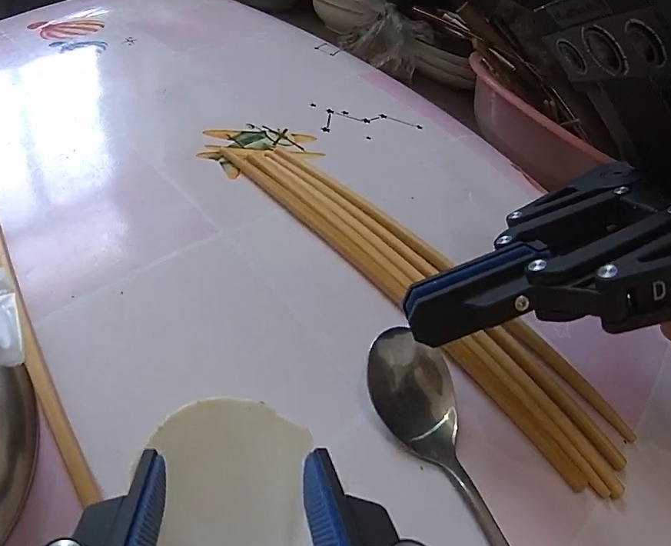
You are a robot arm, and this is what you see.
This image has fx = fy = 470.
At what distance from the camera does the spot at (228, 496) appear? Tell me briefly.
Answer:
Estimated at 13.6 cm.
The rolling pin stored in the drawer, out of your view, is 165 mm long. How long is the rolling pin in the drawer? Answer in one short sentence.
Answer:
The rolling pin is 165 mm long.
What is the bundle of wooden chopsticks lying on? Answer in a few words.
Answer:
On the pale pink table
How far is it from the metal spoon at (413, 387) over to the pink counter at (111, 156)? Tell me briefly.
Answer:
That's roughly 20.2 cm.
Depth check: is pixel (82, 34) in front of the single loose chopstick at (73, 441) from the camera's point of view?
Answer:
no
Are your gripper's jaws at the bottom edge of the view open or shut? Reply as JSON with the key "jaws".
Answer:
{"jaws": "open"}
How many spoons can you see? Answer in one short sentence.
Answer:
You can see one spoon.
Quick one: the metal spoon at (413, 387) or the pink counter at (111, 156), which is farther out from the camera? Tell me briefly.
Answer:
Looks like the pink counter.
